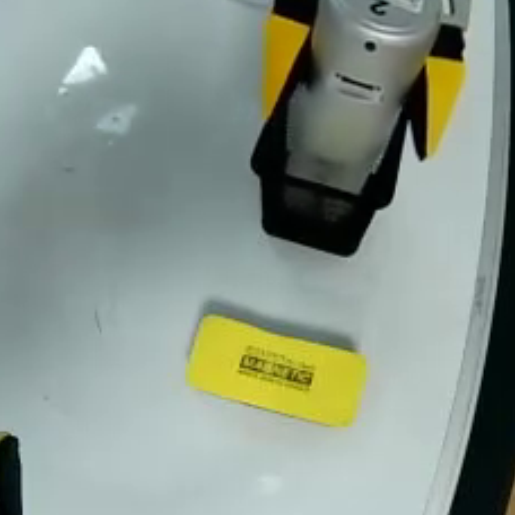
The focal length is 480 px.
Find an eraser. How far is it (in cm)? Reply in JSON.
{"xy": [274, 367], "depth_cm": 28.7}
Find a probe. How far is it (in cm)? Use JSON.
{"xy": [364, 62], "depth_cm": 17.2}
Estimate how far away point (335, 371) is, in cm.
28.6
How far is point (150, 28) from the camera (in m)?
0.416
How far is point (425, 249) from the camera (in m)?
0.347
